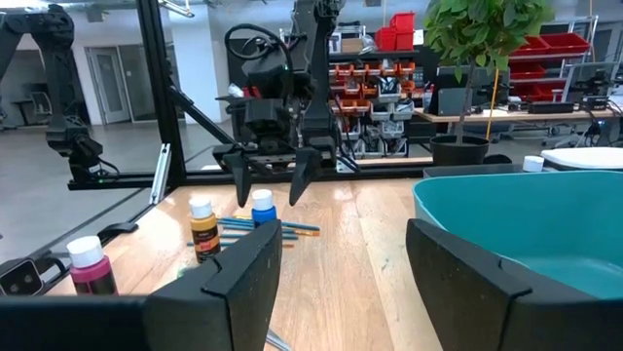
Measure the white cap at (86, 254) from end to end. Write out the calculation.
Physical size: about 2.5 cm
Edges: (81, 238), (90, 265)
Size in pixels = sqrt((90 - 81)^2 + (265 - 238)^2) = 28 px
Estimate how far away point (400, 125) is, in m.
2.329
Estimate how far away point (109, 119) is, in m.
4.948
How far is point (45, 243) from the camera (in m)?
2.222
